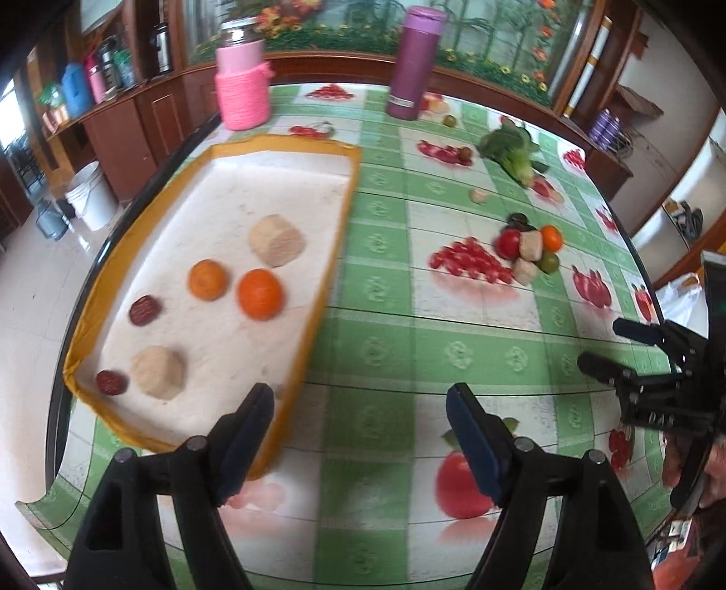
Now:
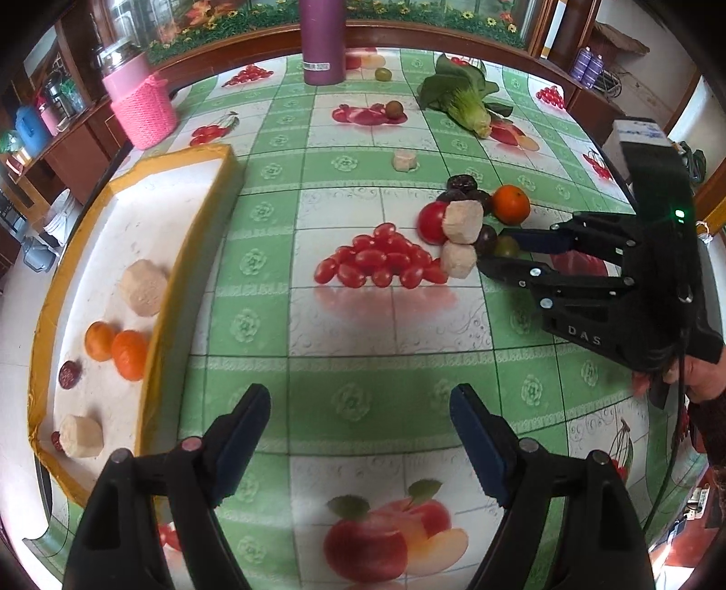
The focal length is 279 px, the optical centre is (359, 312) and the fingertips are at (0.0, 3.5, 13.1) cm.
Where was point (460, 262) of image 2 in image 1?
[527, 273]
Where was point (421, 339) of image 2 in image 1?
[500, 318]
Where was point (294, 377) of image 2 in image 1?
[419, 332]
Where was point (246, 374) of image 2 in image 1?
[377, 325]
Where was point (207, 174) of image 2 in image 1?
[326, 166]
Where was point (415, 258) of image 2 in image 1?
[492, 264]
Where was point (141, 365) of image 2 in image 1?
[276, 305]
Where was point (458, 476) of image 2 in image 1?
[528, 418]
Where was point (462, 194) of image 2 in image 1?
[523, 227]
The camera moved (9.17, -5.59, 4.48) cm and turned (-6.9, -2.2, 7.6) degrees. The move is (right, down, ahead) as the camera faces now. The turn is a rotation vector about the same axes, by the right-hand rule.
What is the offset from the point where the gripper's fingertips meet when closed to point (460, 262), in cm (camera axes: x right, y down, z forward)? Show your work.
In image 1: (527, 273)
Lens distortion: too large to triangulate
Estimated depth ≈ 17.4 cm
Right of the camera ≈ 6.7 cm
Down from the camera ≈ -3.3 cm
Offset = (right, down, depth) - fingertips = (6.7, -3.3, 17.4) - (0.0, 3.5, 13.1) = (6.7, -6.8, 4.3) cm
Is that point where the fingertips would close? no
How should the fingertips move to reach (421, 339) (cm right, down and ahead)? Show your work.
In image 1: (500, 318)
Lens distortion: too large to triangulate
Estimated depth ≈ 17.3 cm
Right of the camera = (x - centre x) × depth / focal length = (421 - 359) × 17.3 / 279 = 3.8 cm
Down from the camera = (y - centre y) × depth / focal length = (339 - 312) × 17.3 / 279 = 1.7 cm
Offset = (right, down, depth) - fingertips = (3.8, 1.7, 17.3) - (0.0, 3.5, 13.1) = (3.8, -1.8, 4.2) cm
Is that point where the fingertips would close? no
